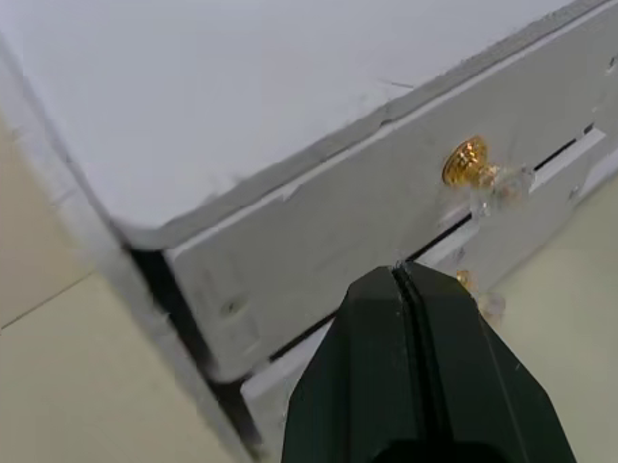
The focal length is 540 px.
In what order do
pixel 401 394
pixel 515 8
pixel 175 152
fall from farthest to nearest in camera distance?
pixel 515 8 → pixel 175 152 → pixel 401 394

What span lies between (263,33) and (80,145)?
5.1cm

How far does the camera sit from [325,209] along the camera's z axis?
108 millimetres

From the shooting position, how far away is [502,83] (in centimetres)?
12.5

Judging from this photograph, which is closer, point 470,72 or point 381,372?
point 381,372

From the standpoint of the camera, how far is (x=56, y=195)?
0.100m

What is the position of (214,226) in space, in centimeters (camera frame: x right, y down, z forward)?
(-1.6, -0.1, 9.4)

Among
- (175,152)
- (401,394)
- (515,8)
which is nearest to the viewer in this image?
(401,394)

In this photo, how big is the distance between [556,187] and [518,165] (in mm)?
40

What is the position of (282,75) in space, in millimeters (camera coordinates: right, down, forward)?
(-6, -33, 115)

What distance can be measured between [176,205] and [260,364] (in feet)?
0.176

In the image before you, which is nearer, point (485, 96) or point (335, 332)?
point (335, 332)

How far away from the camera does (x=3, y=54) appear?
5.26 inches

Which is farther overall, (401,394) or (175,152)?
(175,152)

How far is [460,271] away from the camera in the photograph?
16.7cm

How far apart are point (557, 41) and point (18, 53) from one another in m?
0.134

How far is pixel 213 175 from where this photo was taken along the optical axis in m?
0.096

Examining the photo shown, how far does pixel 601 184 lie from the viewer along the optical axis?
242mm

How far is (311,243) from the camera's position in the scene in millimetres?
112

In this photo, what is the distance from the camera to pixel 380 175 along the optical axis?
11.4 centimetres

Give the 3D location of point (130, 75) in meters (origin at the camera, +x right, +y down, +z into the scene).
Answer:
(-0.039, -0.034, 0.119)

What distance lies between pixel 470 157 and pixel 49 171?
0.094 meters

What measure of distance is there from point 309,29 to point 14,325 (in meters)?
0.185
